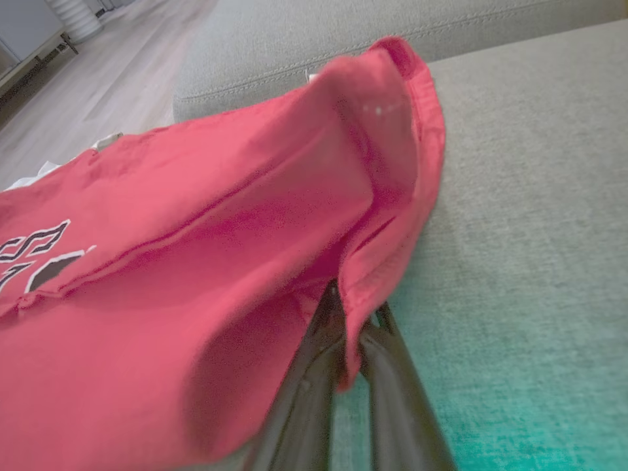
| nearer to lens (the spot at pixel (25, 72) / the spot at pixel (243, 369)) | spot at pixel (243, 369) |
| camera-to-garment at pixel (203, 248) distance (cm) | 11.3 |
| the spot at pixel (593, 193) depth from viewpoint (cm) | 10.5 |
